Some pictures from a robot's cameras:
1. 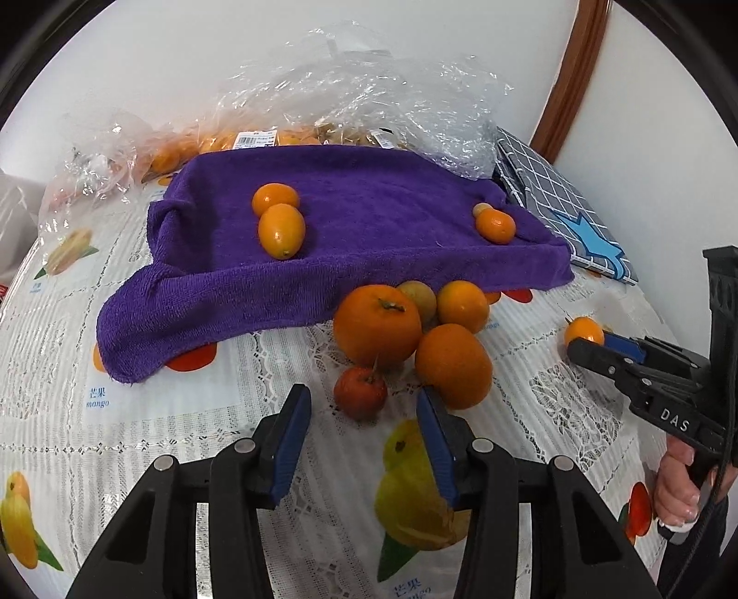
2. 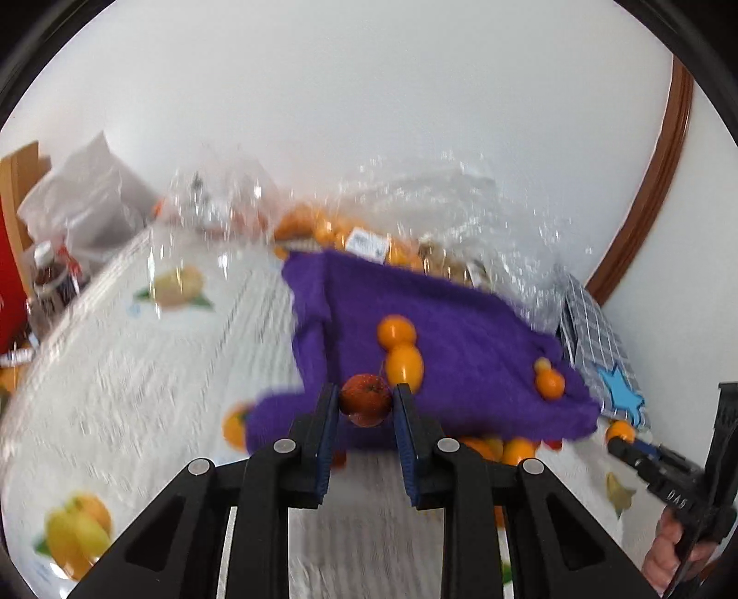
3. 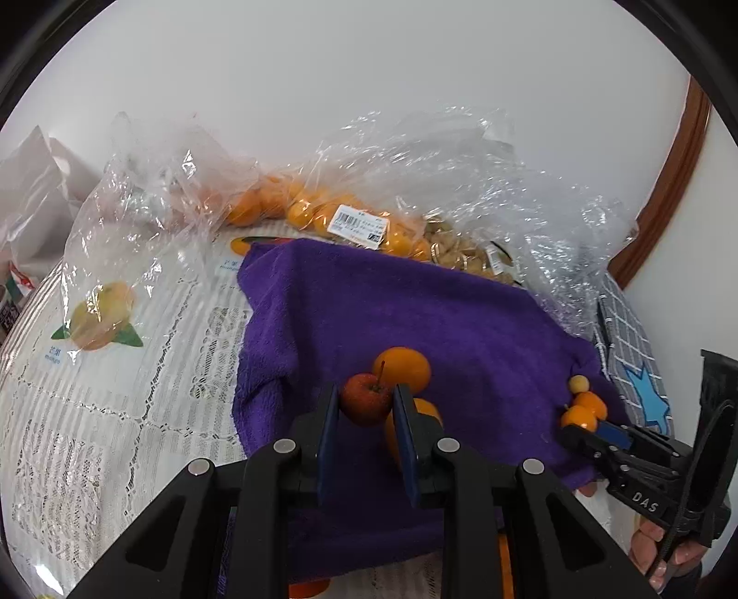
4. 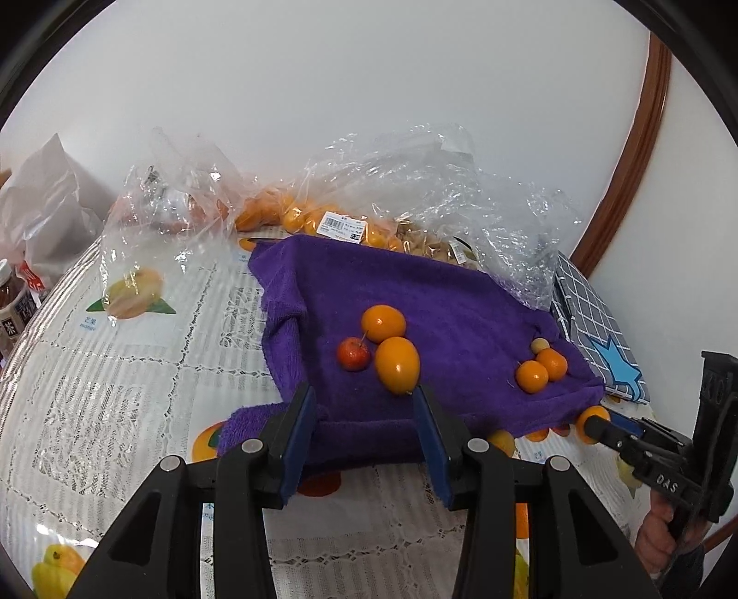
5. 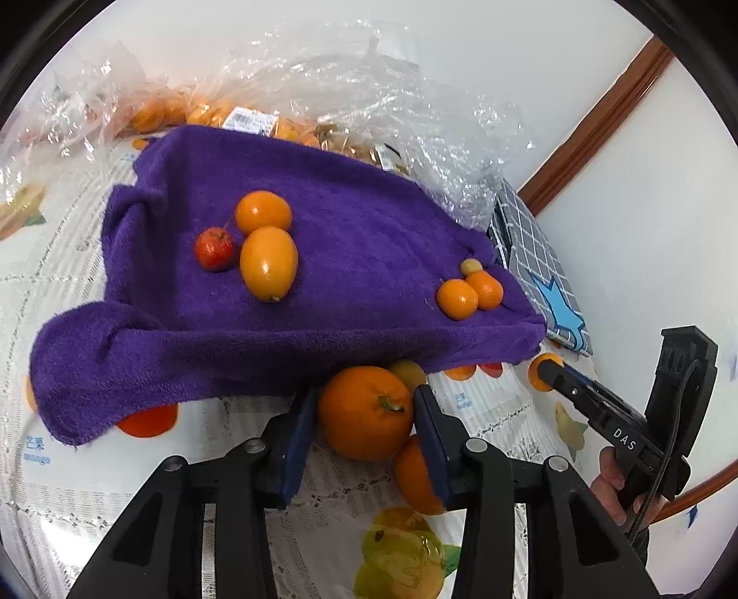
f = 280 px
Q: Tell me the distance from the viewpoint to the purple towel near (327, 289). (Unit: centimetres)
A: 17.5 cm
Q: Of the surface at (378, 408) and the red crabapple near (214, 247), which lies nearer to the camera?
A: the surface at (378, 408)
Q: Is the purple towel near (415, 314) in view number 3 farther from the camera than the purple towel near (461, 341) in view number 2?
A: nope
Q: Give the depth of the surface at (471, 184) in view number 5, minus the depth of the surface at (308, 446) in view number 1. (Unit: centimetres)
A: 21.6 cm
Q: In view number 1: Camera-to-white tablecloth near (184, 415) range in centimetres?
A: 10.6 cm
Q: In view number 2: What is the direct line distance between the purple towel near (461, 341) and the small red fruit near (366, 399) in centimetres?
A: 23.4 cm
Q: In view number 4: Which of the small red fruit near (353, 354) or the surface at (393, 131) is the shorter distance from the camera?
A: the small red fruit near (353, 354)
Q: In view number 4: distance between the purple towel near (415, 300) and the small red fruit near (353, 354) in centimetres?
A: 13.9 cm
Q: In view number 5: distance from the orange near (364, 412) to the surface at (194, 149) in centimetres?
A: 22.6 cm
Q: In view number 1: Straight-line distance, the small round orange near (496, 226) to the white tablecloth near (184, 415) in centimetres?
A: 27.1 cm
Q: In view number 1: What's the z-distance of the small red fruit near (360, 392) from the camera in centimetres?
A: 11.6 cm
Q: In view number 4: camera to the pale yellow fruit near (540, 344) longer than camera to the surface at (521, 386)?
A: yep
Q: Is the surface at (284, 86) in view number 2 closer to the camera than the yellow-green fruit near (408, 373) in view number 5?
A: nope
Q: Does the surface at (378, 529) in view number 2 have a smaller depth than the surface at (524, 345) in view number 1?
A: yep
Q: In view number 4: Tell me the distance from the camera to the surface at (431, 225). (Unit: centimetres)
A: 39.0 cm
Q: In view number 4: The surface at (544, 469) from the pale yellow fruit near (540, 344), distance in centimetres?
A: 27.4 cm
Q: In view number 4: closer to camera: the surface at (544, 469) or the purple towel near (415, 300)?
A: the surface at (544, 469)
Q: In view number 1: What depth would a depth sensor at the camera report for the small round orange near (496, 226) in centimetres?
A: 23.1 cm
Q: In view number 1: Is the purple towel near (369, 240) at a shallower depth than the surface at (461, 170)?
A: yep
